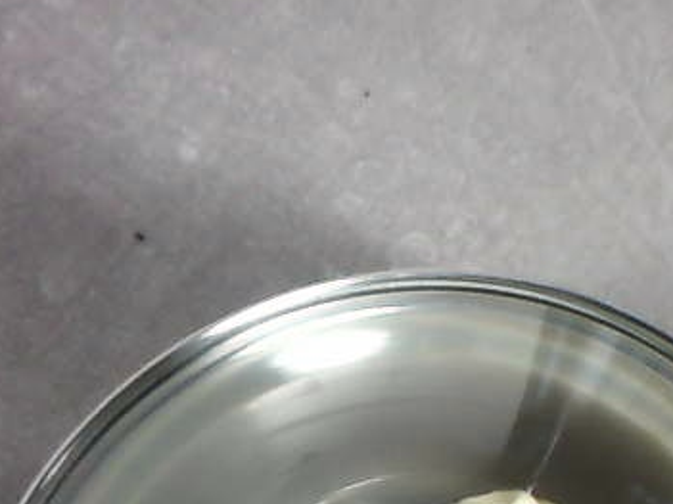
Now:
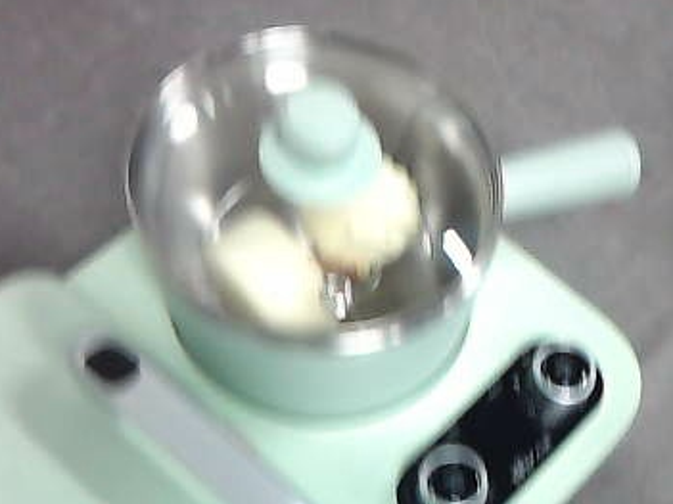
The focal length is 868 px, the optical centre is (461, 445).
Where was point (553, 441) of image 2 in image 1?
out of view
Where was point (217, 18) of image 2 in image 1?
[162, 87]
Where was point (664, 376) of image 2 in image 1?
out of view
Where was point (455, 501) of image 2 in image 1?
out of view
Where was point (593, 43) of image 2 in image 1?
out of view
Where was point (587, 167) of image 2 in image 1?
out of view
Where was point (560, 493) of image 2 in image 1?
out of view
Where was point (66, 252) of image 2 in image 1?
out of view
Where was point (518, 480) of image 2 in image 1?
out of view
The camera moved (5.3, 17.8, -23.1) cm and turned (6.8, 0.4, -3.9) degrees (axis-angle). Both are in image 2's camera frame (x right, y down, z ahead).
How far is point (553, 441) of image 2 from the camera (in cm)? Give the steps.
Same point in image 1: out of view, so can't triangulate
Depth: about 43.8 cm
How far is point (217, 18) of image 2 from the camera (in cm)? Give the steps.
Same point in image 1: (162, 87)
Lens distortion: small
Corrected for the turn = (162, 87) rotated by (-6.8, -0.4, 3.9) degrees = (188, 183)
Disparity in y = 183 - 18 = 165 px
Pixels from centre = 183 - 445 = -262 px
Depth = (focal length * move down - pixels from centre * move ahead) / disparity = (868 * 17.8 - (-262) * (-23.1)) / 165 = (15450.4 - 6052.2) / 165 = 9398.2 / 165 = 57.0 cm
